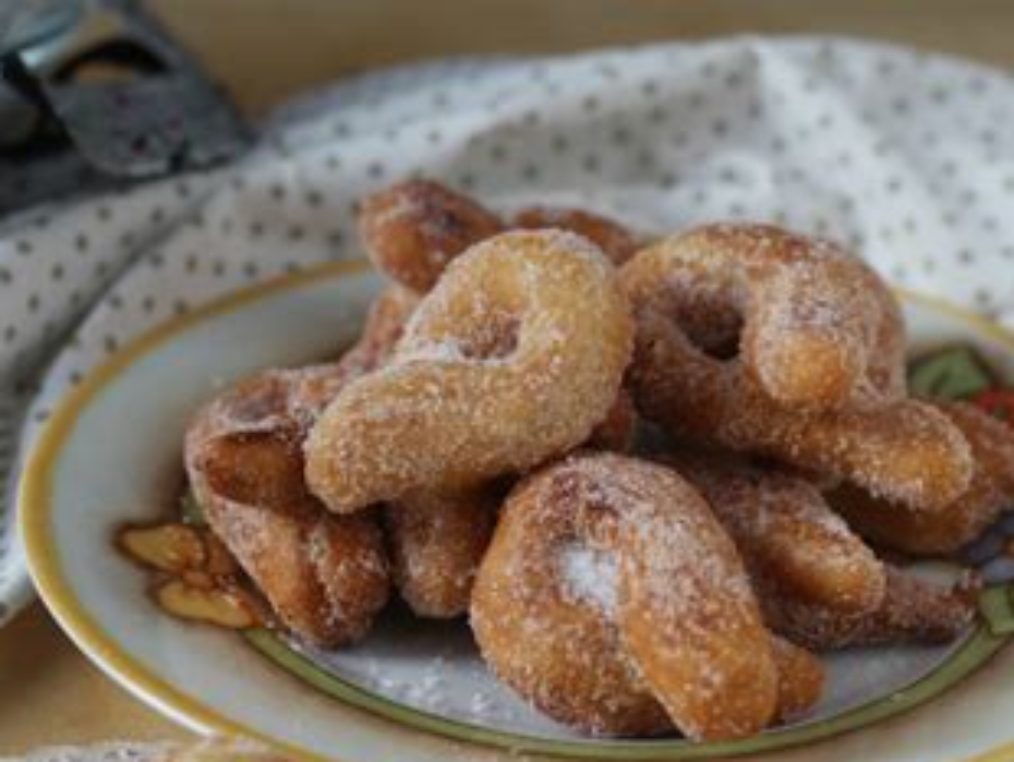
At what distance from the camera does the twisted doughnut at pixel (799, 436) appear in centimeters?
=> Around 71.4cm
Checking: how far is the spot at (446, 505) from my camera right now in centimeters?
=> Around 70.8cm
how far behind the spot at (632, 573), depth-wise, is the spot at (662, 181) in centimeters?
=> Around 29.5cm
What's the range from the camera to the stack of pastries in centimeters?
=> Around 68.8cm
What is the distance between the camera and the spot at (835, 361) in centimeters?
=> Around 69.7cm
